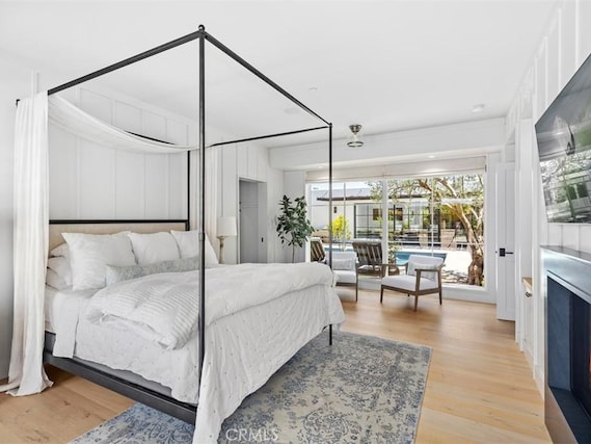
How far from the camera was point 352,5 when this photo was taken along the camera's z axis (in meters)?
2.09

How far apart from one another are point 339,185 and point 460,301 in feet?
9.69

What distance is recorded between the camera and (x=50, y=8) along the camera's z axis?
2.18m

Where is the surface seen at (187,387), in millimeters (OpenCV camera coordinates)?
(-592, 907, 1793)

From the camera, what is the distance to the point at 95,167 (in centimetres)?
332

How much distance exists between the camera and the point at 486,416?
2159 millimetres

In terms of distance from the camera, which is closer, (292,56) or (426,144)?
(292,56)

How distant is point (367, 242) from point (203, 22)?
4.25 meters

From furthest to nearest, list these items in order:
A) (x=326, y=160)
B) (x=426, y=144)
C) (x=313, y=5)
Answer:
(x=326, y=160), (x=426, y=144), (x=313, y=5)

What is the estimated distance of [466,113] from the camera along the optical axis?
416 cm

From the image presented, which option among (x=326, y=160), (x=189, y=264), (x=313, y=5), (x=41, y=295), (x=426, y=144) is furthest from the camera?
(x=326, y=160)

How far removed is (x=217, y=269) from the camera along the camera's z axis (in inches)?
122

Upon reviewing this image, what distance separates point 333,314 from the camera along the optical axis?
3.27 m

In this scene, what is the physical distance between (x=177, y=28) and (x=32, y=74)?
60.3 inches

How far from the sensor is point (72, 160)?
3.14 m

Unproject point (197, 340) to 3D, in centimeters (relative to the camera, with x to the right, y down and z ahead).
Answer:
(-55, 67, 185)

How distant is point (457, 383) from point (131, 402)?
2.51 metres

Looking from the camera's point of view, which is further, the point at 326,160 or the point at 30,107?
the point at 326,160

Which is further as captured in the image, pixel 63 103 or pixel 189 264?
pixel 189 264

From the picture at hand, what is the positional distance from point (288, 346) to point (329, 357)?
701 millimetres

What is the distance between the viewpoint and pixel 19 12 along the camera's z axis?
2.22 m

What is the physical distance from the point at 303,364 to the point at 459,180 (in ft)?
13.5

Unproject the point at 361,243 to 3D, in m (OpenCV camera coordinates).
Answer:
(1.17, 0.38, 5.67)
